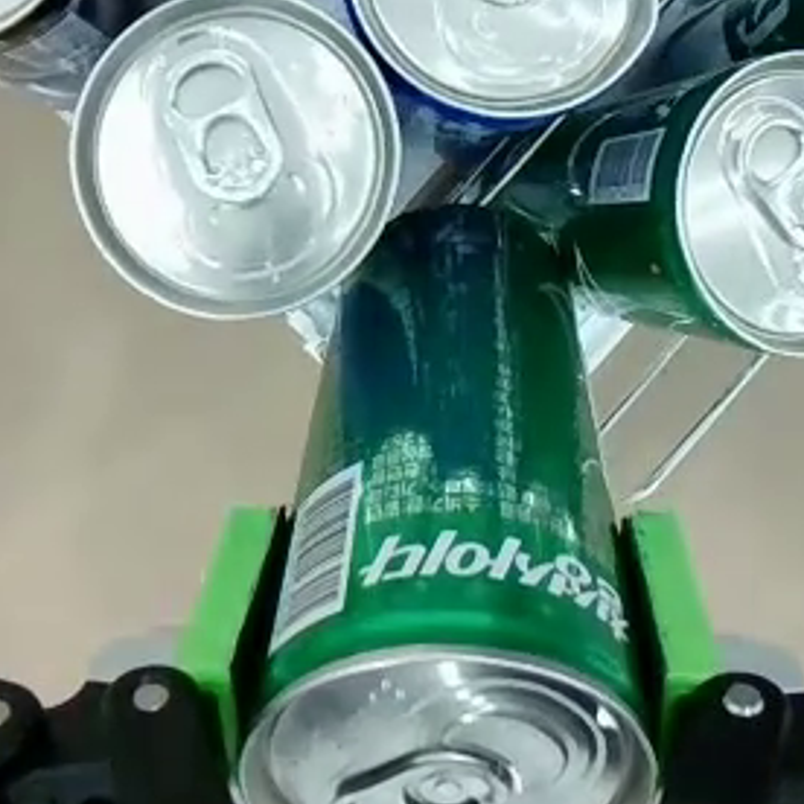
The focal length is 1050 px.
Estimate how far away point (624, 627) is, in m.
0.12
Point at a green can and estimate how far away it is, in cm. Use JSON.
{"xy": [450, 735], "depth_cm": 10.8}
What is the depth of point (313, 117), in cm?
15.9
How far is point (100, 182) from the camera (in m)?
0.16
